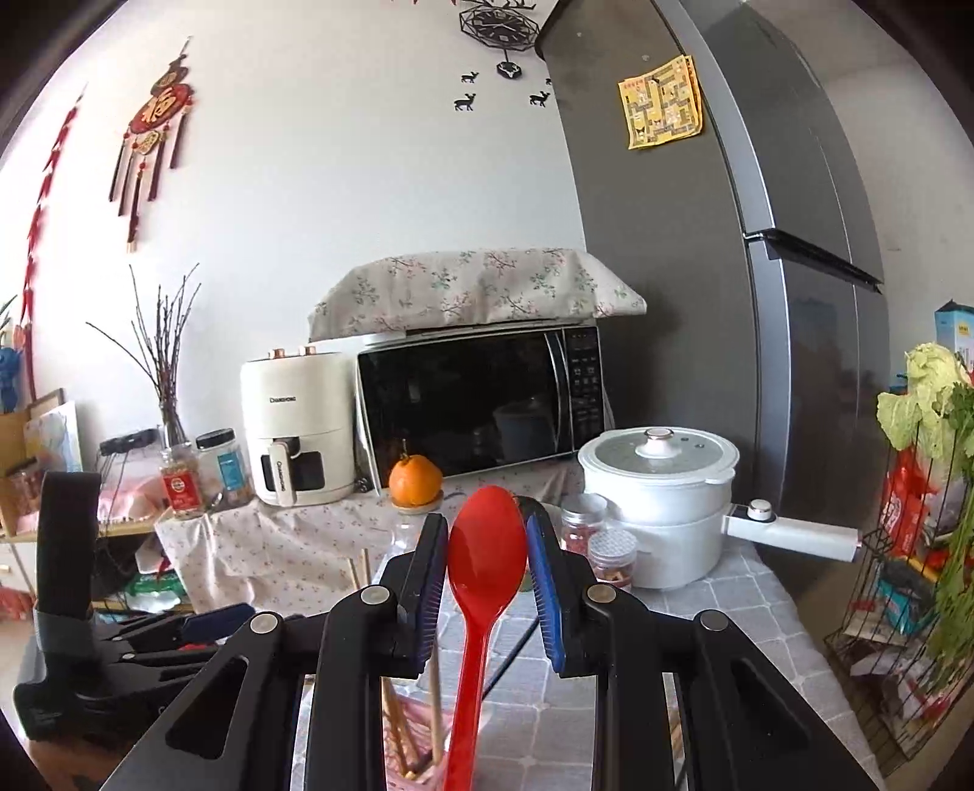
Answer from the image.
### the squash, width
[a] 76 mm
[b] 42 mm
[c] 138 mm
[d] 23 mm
[a]

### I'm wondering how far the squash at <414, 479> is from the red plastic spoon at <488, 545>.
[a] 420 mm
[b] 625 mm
[a]

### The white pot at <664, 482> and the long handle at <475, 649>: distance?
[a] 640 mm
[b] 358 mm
[b]

